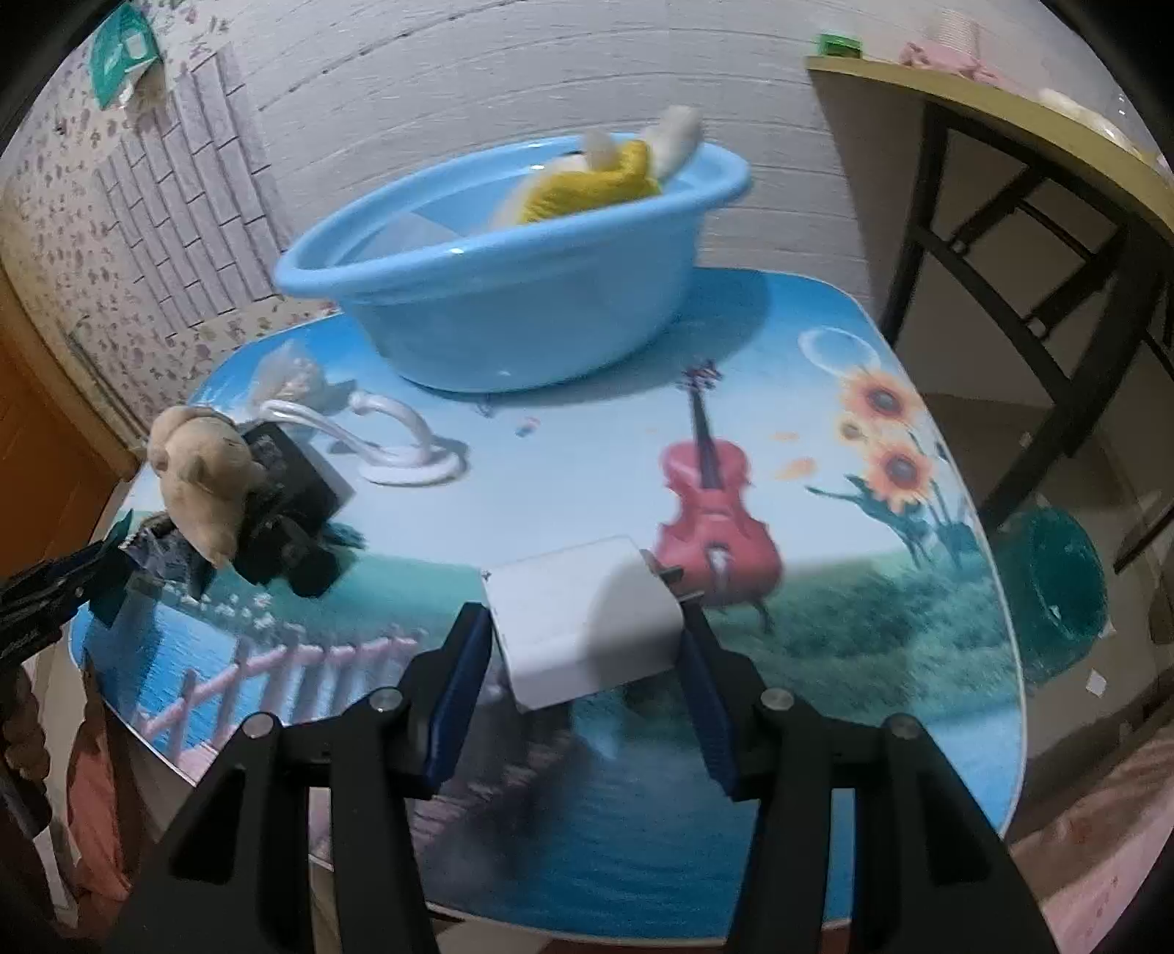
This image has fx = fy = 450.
Carrying the white hook to the yellow-and-white plush toy means a horizontal move to the right in the frame.
toward the white hook, the camera-relative depth direction for the white charger plug: farther
Compared with the blue basin located at column 505, row 293, the black box located at column 293, row 470 sits to the left in the photo.
Camera depth of the white charger plug relative to the black box located at column 293, row 470: closer.
The black box located at column 293, row 470 sits, compared with the white charger plug, to the left in the photo.
The vertical direction in the picture that takes the white charger plug to the white hook is up.
